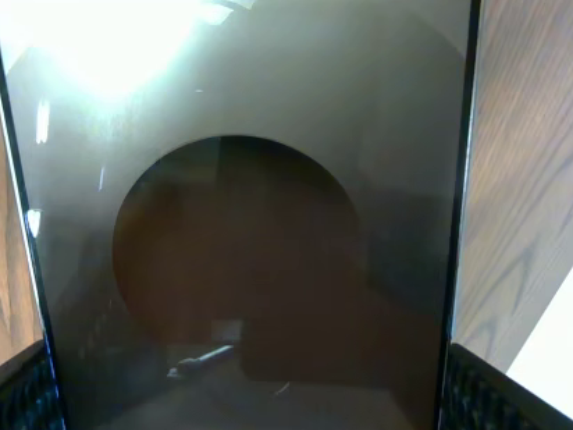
Across and up/down, how far is the phone located at column 235, row 91 from where the TCP is pointing in cm? Reply in plain English.
Needs 0.3 cm to the left and 5.7 cm up to point at the phone located at column 235, row 91.
